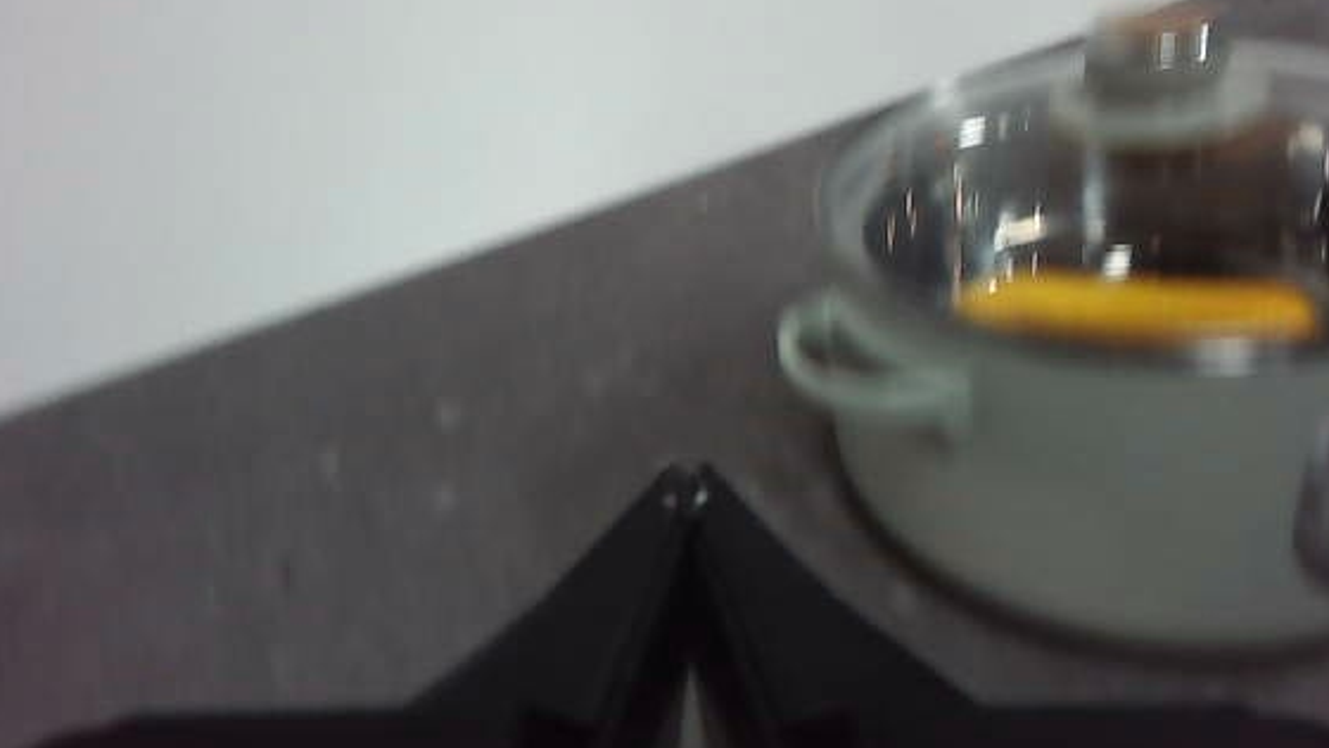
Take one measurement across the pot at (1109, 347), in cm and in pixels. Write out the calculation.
True span ≈ 20.6 cm
Opposite edges: (1103, 24), (1103, 635)
Apparent span = 635 − 24 = 611 px
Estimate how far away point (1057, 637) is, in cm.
38.5
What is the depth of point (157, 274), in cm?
70.0
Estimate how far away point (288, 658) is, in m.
0.458
